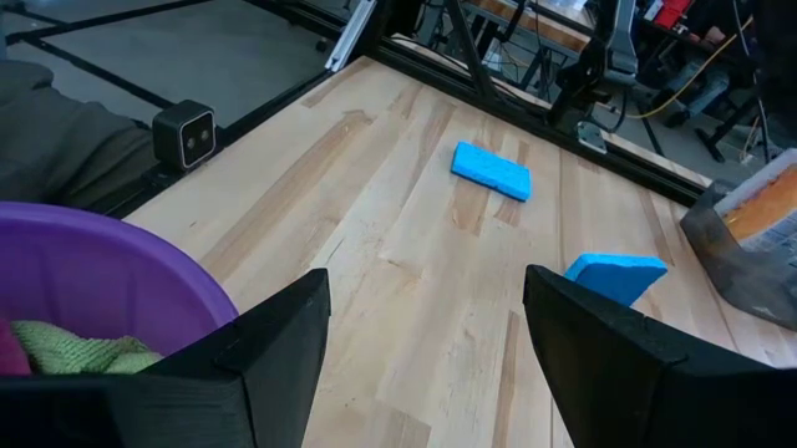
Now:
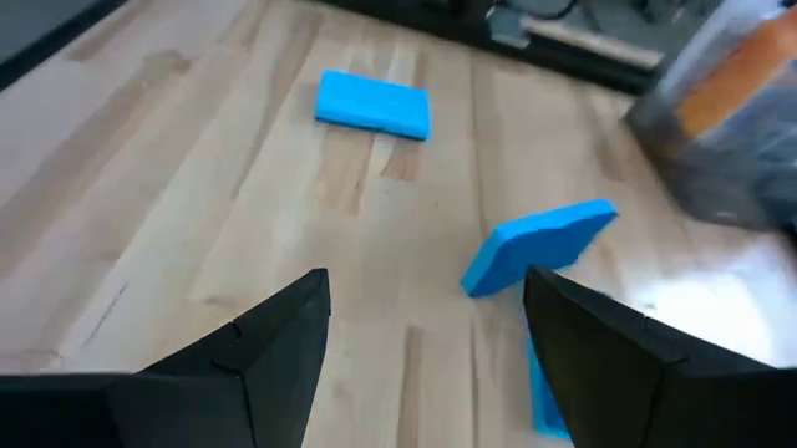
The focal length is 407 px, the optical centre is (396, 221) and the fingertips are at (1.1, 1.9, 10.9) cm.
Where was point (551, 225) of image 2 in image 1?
[620, 263]
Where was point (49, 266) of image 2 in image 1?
[304, 217]
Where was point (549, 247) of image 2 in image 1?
[616, 281]
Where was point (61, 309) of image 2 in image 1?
[312, 241]
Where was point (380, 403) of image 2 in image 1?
[492, 348]
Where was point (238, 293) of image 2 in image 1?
[406, 261]
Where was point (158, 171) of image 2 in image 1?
[357, 180]
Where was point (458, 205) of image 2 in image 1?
[546, 249]
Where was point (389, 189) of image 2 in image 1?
[499, 226]
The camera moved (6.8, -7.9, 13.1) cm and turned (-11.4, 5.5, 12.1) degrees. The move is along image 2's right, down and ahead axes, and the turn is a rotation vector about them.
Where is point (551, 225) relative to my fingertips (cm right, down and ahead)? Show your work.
In image 1: (620, 263)
Lens distortion: small
Corrected for the turn = (620, 263) rotated by (11.4, -5.5, -12.1) degrees = (569, 140)
Disparity in y = 140 - 225 = -85 px
Pixels from centre = 140 - 221 = -81 px
Depth = (focal length · move down - pixels from centre · move ahead) / disparity = (407 · (-7.9) - (-81) · 13.1) / (-85) = (-3215.3 - (-1061.1)) / (-85) = -2154.2 / (-85) = 25.3 cm
Right of the camera = (x - centre x) · depth / focal length = (551 - 396) · 25.3 / 407 = 9.6 cm
Down from the camera = (y - centre y) · depth / focal length = (225 - 221) · 25.3 / 407 = 0.2 cm
Offset = (right, down, depth) - fingertips = (9.6, 0.2, 25.3) - (1.1, 1.9, 10.9) = (8.5, -1.7, 14.4) cm
If I closed now, would that point be between the fingertips? no
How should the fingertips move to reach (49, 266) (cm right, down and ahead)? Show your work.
In image 1: (304, 217)
Lens distortion: small
Corrected for the turn = (304, 217) rotated by (11.4, -5.5, -12.1) degrees = (253, 159)
Disparity in x = 253 - 49 = 204 px
Pixels from centre = 253 - 396 = -143 px
Depth = (focal length · move right - pixels from centre · move ahead) / disparity = (407 · 6.8 - (-143) · 13.1) / 204 = (2767.6 - (-1873.3)) / 204 = 4640.9 / 204 = 22.7 cm
Right of the camera ≈ -19.7 cm
Down from the camera ≈ 2.6 cm
Offset = (right, down, depth) - fingertips = (-19.7, 2.6, 22.7) - (1.1, 1.9, 10.9) = (-20.8, 0.7, 11.8) cm
If I closed now, would that point be between the fingertips? no
